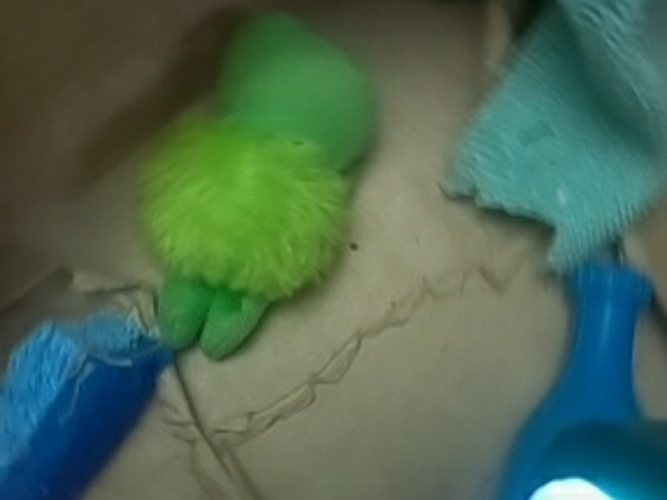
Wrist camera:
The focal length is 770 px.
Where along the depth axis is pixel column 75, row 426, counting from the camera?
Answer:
About 17.1 cm.
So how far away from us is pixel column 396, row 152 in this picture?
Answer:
About 20.4 cm.
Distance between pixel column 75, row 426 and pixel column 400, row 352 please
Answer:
About 8.2 cm.
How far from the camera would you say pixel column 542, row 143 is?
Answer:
About 18.4 cm.
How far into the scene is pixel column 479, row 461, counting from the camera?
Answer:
About 19.2 cm.
